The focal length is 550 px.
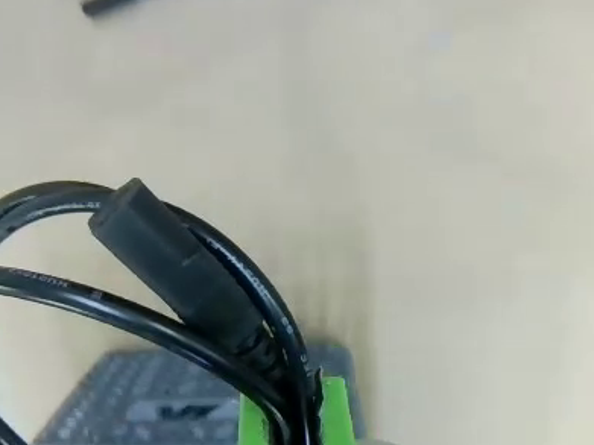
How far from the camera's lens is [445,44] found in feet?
1.055

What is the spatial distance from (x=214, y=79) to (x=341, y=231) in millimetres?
128

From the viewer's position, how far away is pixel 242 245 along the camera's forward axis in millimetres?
369

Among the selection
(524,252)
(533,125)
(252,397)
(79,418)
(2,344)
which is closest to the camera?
(252,397)

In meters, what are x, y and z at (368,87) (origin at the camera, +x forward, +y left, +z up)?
(0.332, -0.043, 0.084)

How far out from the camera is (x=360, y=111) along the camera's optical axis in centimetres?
33.8

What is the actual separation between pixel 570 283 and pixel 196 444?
281mm

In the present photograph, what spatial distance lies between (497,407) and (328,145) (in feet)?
0.811

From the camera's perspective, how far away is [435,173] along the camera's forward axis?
34.8 centimetres

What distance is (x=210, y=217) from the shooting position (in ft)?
1.194

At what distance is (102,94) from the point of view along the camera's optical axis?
0.340 metres

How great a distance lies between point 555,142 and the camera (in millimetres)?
336

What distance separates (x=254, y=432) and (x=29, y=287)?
0.205 feet

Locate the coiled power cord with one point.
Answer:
(172, 261)

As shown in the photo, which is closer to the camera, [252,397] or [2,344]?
[252,397]

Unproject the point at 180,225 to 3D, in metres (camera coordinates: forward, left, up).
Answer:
(0.117, 0.025, 0.000)

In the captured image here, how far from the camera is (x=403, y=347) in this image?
1.274 feet

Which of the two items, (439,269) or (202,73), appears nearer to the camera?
(202,73)
